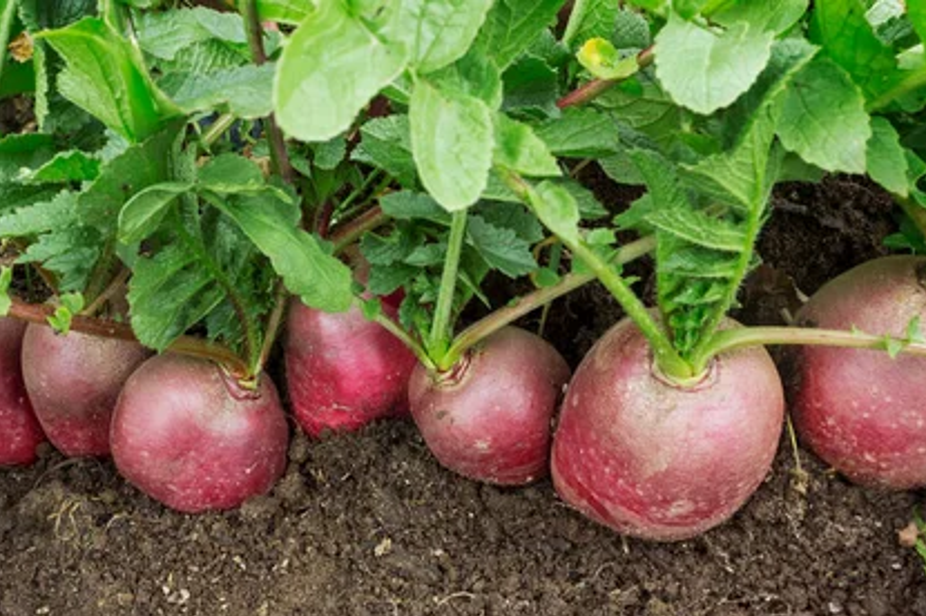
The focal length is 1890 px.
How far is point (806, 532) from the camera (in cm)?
40.3
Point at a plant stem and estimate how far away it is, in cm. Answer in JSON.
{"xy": [36, 313], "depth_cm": 39.2}
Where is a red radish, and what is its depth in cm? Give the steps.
Position in the image: (663, 438)
Edge pixels: (552, 456), (782, 418)
Apparent size = sqrt((782 - 552)**2 + (456 - 418)**2) = 233 px
Real size ~ 4.7 cm
Depth = focal length * real size / apparent size = 1890 * 4.7 / 233 = 38.1 cm
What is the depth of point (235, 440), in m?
0.427
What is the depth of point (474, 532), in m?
0.420
